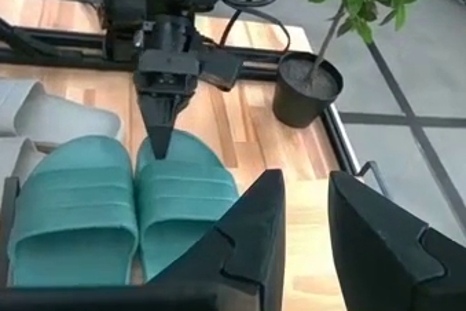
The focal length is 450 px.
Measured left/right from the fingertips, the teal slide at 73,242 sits 184 mm left.
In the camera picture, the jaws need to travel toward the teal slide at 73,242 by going down.
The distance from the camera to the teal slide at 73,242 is 384 mm.
